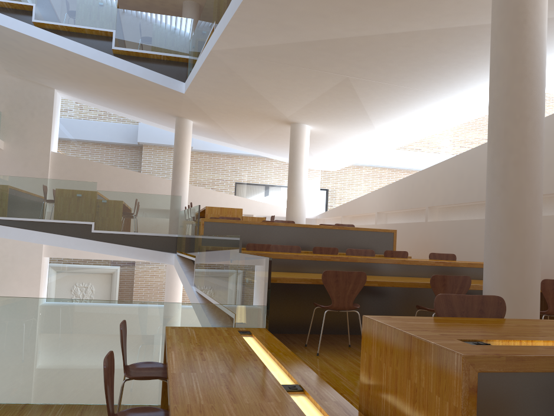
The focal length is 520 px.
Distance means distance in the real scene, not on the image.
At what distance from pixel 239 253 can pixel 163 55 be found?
21.9ft

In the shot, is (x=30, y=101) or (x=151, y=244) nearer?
(x=151, y=244)

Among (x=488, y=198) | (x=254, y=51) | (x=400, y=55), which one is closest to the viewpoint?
(x=488, y=198)

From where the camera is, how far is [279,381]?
2596 millimetres

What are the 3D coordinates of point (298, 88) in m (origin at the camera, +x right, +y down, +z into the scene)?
(0.36, -1.97, 8.72)

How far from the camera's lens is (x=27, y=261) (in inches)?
539

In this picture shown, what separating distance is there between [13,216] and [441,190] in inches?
302

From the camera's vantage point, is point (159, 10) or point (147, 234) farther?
point (159, 10)

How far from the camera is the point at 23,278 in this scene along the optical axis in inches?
537

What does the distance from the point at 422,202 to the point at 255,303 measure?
18.7 ft

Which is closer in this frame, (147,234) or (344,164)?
(147,234)

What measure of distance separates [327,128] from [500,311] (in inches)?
352

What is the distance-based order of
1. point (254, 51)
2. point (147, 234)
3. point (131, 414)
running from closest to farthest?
point (131, 414)
point (254, 51)
point (147, 234)

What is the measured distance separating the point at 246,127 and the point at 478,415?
1140cm

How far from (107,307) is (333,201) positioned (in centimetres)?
1107

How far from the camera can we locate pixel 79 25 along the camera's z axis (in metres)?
10.1

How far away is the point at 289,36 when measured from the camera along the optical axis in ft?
21.5

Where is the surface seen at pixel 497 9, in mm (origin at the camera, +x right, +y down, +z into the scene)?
(1827, -1643, 4373)

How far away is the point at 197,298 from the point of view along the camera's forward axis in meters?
7.22

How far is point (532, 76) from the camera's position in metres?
4.18

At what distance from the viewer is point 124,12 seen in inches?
406

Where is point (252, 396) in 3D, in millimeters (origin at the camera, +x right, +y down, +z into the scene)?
(-107, 812, 2251)

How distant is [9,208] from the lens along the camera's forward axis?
31.7ft
